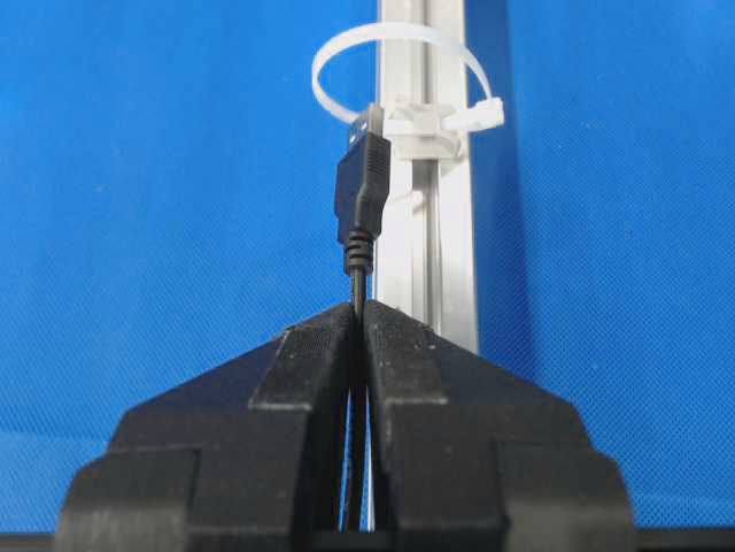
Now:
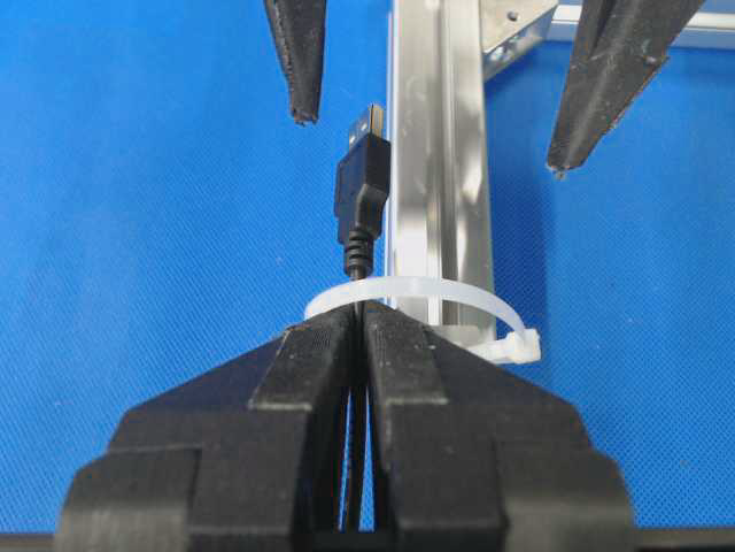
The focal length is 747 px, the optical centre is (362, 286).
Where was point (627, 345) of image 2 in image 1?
[585, 145]
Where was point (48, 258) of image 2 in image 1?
[89, 80]
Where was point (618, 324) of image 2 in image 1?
[578, 129]
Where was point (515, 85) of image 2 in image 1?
out of view
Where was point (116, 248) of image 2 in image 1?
[146, 73]
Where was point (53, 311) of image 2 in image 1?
[94, 120]
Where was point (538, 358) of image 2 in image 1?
[502, 120]
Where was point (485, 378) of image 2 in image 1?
on the gripper
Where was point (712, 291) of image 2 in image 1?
[660, 104]
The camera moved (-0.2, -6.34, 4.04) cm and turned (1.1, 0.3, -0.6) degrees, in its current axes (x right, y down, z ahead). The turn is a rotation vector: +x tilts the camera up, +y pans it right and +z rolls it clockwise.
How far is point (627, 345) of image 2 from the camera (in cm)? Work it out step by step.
In image 1: (585, 145)
Lens distortion: small
Without the rotation = (585, 145) rotated by (-1.1, -0.3, 0.6) degrees = (581, 162)
Shift in y = 162 - 345 = -183 px
Pixels from centre = 162 - 286 = -124 px
Depth = (focal length × move down - pixels from centre × move ahead) / shift = (747 × (-6.34) - (-124) × 4.04) / (-183) = (-4735.98 - (-500.96)) / (-183) = -4235.02 / (-183) = 23.1 cm
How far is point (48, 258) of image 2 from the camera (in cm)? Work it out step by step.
In image 1: (89, 80)
Lens distortion: small
Without the rotation = (89, 80) rotated by (-1.1, -0.3, 0.6) degrees = (88, 92)
Shift in y = 92 - 258 = -166 px
Pixels from centre = 92 - 286 = -194 px
Depth = (focal length × move down - pixels from centre × move ahead) / shift = (747 × (-6.34) - (-194) × 4.04) / (-166) = (-4735.98 - (-783.76)) / (-166) = -3952.22 / (-166) = 23.8 cm
